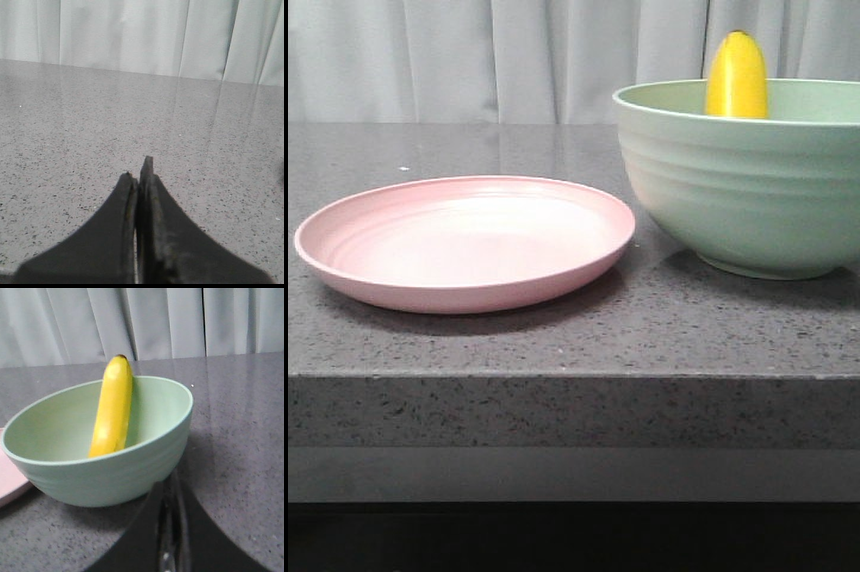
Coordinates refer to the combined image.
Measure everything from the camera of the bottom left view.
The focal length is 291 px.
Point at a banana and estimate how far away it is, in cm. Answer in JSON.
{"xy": [112, 415], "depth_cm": 34.7}
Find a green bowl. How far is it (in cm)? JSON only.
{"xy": [126, 471], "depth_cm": 24.5}
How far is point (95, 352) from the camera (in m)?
0.831
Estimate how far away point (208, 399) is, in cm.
53.1
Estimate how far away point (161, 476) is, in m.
0.282
